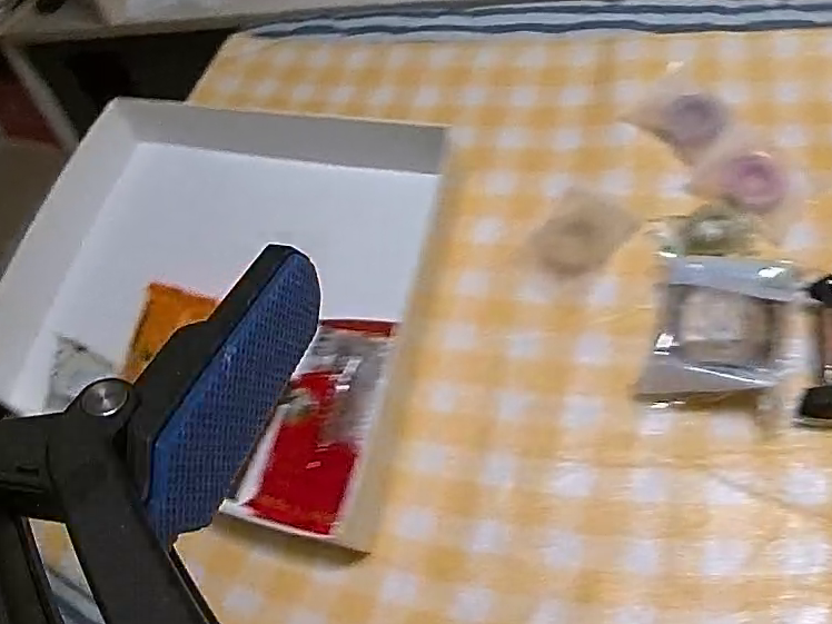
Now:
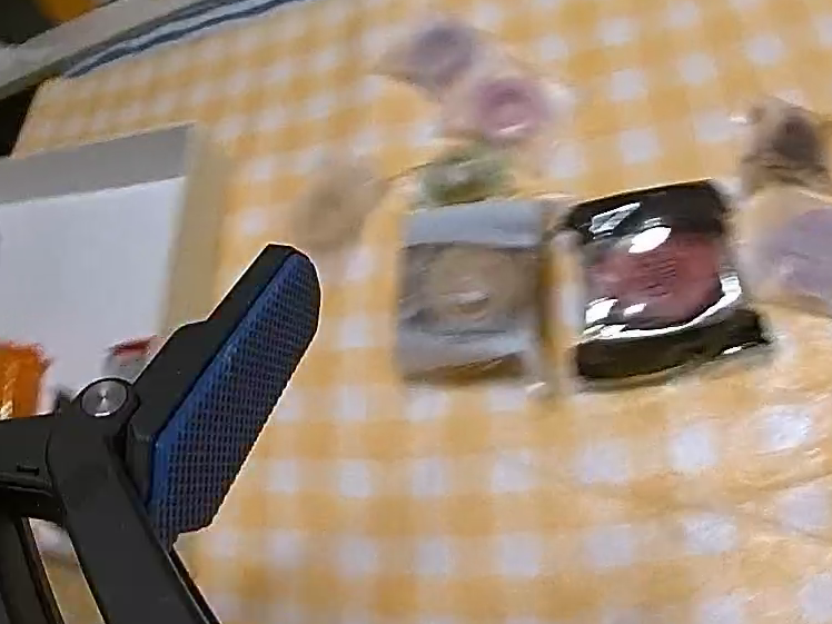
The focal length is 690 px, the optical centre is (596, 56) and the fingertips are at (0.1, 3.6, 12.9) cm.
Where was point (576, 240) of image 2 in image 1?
[812, 303]
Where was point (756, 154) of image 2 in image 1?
out of view
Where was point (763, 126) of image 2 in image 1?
out of view
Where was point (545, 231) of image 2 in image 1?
[790, 292]
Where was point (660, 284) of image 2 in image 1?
out of view
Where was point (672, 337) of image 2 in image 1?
out of view
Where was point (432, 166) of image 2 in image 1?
[689, 218]
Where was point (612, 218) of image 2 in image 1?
out of view
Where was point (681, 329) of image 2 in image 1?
out of view
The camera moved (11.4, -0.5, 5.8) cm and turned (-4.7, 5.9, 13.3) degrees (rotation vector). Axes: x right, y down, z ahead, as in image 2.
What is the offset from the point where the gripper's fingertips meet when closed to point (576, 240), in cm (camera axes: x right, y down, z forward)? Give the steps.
Match in image 1: (812, 303)
Lens distortion: too large to triangulate
Depth by eye: about 29.1 cm
Right of the camera: about -0.9 cm
Down from the camera: about 8.0 cm
From the fingertips = (right, down, depth) - fingertips = (-0.9, 8.0, 29.1) - (0.1, 3.6, 12.9) = (-1.0, 4.4, 16.2) cm
Between the fingers? no
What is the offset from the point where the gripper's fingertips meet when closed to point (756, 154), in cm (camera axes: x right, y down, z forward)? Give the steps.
Match in image 1: out of view, so can't triangulate
Depth by eye: about 30.8 cm
Right of the camera: about 7.3 cm
Down from the camera: about 4.5 cm
From the fingertips = (right, down, depth) - fingertips = (7.3, 4.5, 30.8) - (0.1, 3.6, 12.9) = (7.2, 0.9, 17.9) cm
Between the fingers? no
